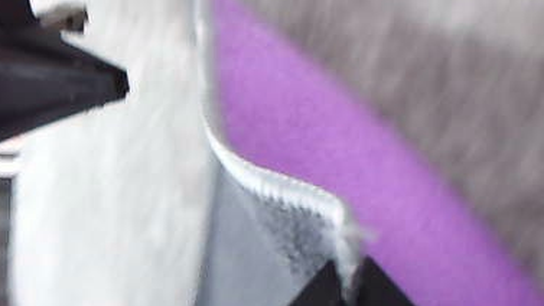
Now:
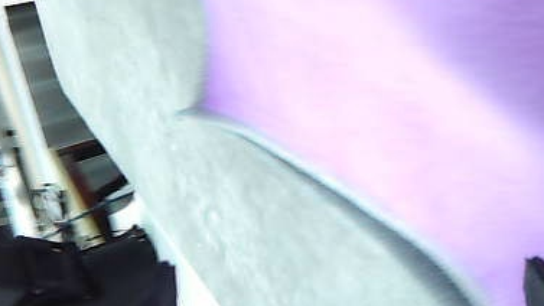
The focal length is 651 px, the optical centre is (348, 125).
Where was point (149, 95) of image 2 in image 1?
out of view
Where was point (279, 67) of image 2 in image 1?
out of view
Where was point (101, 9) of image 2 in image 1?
[83, 259]
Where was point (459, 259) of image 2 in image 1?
out of view
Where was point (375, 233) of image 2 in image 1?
out of view
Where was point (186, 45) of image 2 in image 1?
out of view
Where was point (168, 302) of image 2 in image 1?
on the gripper
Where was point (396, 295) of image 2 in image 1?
out of view
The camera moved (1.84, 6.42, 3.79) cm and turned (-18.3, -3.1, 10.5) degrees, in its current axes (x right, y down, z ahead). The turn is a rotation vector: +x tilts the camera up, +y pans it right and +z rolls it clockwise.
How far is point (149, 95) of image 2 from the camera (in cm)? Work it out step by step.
Match in image 1: out of view, so can't triangulate
Estimated depth ≈ 49.5 cm
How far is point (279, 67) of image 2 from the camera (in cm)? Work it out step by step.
Match in image 1: out of view, so can't triangulate
Estimated depth ≈ 25.2 cm
